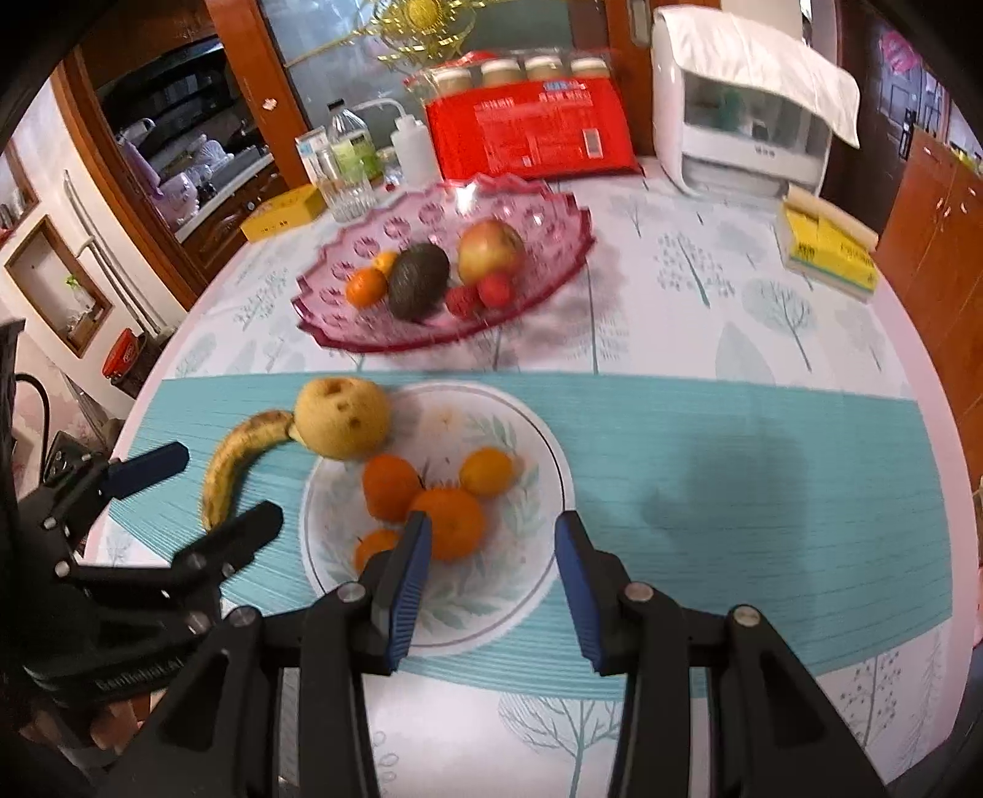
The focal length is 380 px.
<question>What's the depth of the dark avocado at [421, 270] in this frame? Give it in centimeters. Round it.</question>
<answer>Roughly 31 cm</answer>
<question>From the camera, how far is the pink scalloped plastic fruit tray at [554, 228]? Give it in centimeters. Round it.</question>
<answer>Roughly 32 cm</answer>
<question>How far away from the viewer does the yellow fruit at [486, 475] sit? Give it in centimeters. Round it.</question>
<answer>Roughly 22 cm</answer>
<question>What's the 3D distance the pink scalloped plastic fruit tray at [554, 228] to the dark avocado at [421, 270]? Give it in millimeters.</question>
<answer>Roughly 132 mm</answer>
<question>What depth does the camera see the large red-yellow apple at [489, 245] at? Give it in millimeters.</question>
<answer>Roughly 295 mm</answer>
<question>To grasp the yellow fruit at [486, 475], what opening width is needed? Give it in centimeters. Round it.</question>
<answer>Roughly 3 cm</answer>
